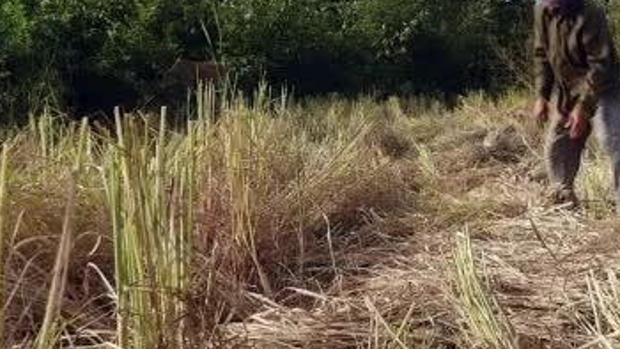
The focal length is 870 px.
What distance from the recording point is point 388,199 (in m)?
4.23

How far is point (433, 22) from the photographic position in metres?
16.4

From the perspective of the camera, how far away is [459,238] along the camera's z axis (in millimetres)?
2325

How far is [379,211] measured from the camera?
4025 mm

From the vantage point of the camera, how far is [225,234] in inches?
111

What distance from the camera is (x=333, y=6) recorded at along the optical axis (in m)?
16.0

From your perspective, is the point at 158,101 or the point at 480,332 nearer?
the point at 480,332

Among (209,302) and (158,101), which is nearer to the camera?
(209,302)

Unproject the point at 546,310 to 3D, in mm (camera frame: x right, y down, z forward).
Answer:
(650, 375, 2375)

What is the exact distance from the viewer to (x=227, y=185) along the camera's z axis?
9.47 feet

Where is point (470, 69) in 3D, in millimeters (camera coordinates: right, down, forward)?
(3113, -2030, 16825)

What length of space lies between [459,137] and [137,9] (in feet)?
16.7

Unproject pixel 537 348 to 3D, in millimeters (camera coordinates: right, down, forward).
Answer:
(549, 419, 2087)

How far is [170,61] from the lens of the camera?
35.9 ft

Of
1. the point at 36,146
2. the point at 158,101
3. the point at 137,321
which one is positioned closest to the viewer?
the point at 137,321

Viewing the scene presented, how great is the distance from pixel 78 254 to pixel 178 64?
7.71 meters

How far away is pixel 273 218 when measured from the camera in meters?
3.18

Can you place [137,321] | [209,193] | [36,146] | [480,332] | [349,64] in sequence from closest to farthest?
[137,321] < [480,332] < [209,193] < [36,146] < [349,64]

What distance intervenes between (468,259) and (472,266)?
3 centimetres

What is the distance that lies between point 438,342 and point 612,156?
2.14 m

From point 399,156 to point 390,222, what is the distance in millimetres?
3360

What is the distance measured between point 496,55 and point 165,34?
7047 mm

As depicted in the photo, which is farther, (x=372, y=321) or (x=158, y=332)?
(x=372, y=321)
